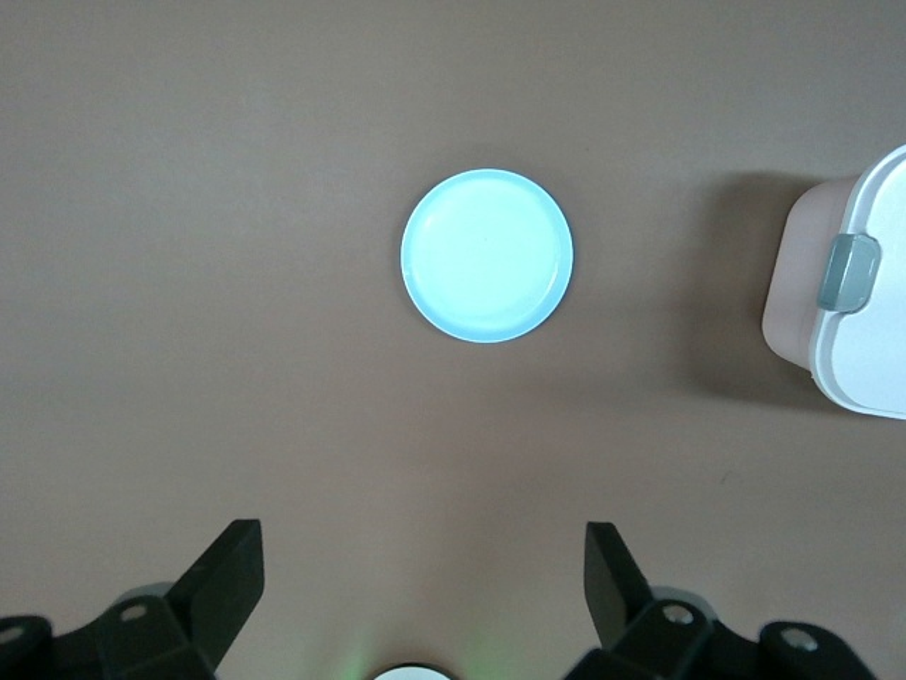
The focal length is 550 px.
For the blue plate, the width is 18.6 centimetres.
Of the blue plate and the box, the one with the larger depth is the blue plate.
